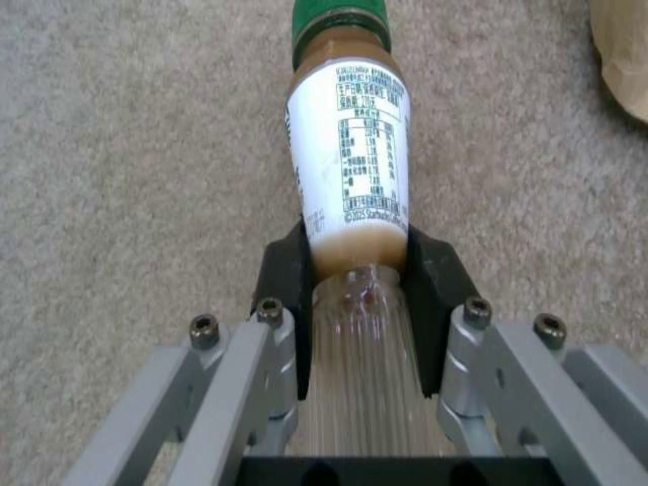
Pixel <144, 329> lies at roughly 141 mm from the camera.
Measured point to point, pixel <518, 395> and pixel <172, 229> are 140 mm apart.
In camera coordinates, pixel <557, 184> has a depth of 158 mm.
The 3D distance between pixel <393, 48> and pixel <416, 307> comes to 113 mm.
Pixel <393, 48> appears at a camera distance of 172 mm.
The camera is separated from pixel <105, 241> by 148 mm.
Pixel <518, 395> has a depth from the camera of 68 mm.
